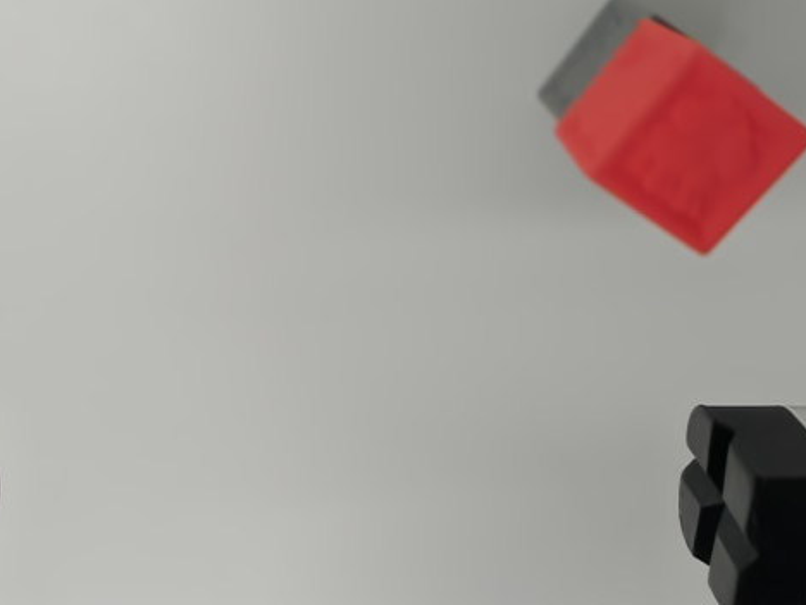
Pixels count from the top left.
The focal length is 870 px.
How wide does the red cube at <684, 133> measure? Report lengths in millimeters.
73 mm.
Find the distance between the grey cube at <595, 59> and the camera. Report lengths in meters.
0.365 m.
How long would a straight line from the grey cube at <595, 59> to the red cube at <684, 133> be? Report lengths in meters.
0.081 m.
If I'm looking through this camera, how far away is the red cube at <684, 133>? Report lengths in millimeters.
293 mm.
